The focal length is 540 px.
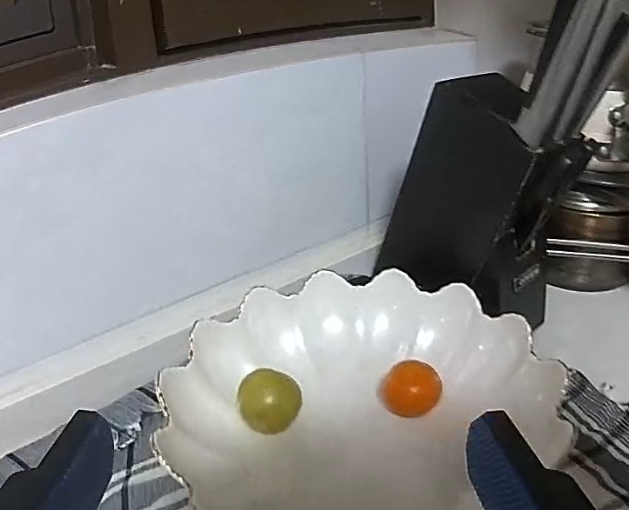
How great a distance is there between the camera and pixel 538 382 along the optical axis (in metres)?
0.352

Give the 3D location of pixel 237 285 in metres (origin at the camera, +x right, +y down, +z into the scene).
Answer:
(-0.071, 0.028, 0.492)

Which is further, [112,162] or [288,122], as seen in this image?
[288,122]

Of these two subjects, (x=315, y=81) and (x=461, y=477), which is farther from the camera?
(x=315, y=81)

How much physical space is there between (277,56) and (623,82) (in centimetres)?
34.4

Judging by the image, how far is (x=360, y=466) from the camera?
35.8 centimetres

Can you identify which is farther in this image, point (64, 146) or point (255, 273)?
point (255, 273)

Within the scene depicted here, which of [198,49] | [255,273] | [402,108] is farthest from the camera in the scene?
[402,108]

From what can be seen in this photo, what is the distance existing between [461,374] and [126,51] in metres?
0.388

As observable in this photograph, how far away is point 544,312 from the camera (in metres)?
0.489

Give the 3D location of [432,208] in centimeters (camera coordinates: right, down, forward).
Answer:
(10.3, -4.0, 45.7)

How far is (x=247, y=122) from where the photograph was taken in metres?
0.438

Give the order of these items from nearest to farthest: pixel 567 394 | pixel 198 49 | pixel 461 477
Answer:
pixel 461 477 → pixel 567 394 → pixel 198 49

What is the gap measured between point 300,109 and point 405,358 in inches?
9.26

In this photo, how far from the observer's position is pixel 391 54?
0.505 metres

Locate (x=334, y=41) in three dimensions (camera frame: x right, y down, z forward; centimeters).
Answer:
(2.2, -21.8, 51.7)

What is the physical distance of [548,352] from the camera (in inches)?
18.09

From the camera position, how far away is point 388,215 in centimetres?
59.0

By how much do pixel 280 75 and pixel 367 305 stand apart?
0.212m

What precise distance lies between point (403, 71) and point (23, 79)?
368mm

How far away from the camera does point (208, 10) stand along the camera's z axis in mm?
442

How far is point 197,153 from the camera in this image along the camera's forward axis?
420 millimetres

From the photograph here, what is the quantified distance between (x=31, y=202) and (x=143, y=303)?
0.135 m
